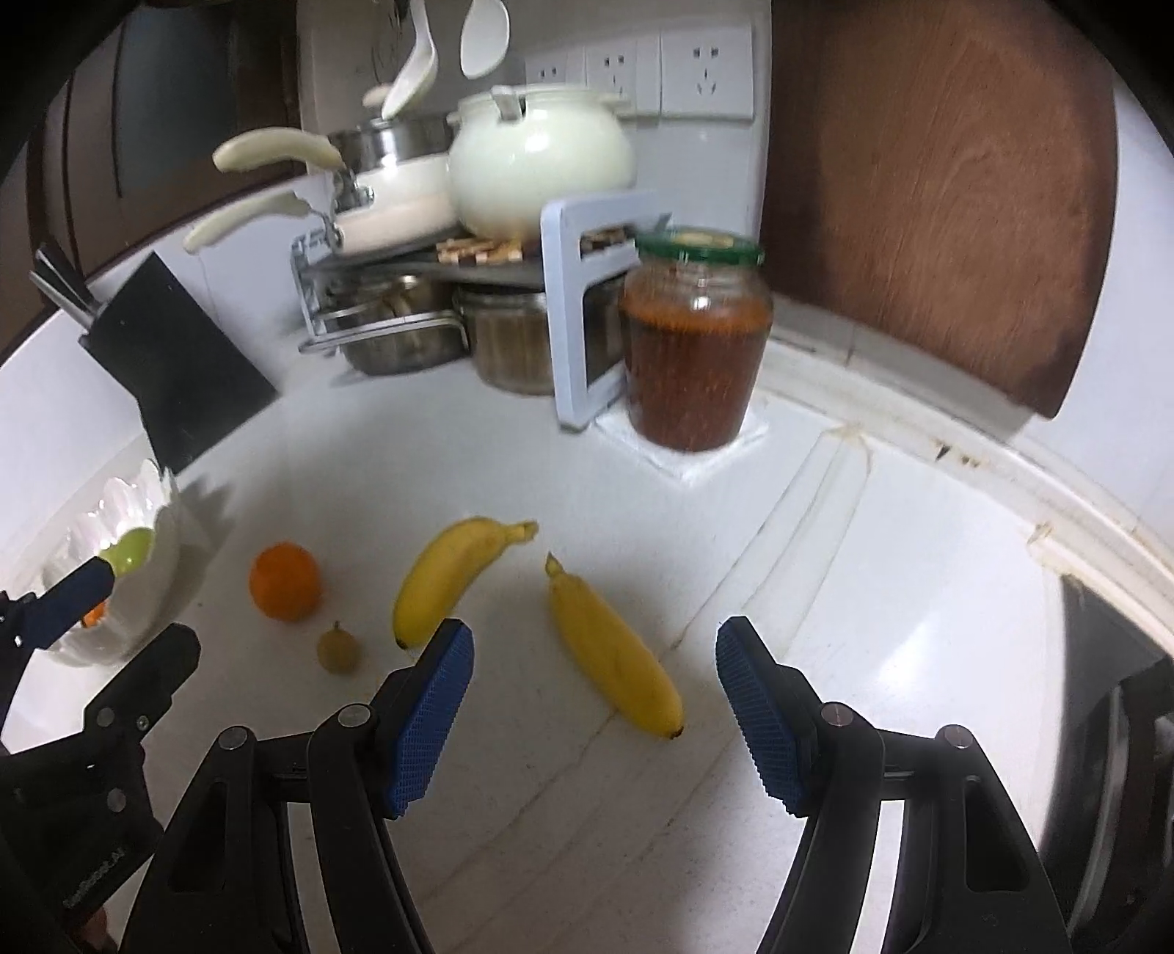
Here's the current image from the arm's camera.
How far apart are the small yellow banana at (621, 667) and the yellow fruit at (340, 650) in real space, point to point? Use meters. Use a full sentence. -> The Euclidean distance from the small yellow banana at (621, 667) to the yellow fruit at (340, 650) measures 0.139 meters.
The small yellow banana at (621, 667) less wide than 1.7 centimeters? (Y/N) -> N
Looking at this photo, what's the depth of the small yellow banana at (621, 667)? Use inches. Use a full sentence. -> The distance from the camera to the small yellow banana at (621, 667) is 7.0 inches.
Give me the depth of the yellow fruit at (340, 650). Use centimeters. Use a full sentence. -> In this image, the depth of the yellow fruit at (340, 650) is roughly 19.2 centimeters.
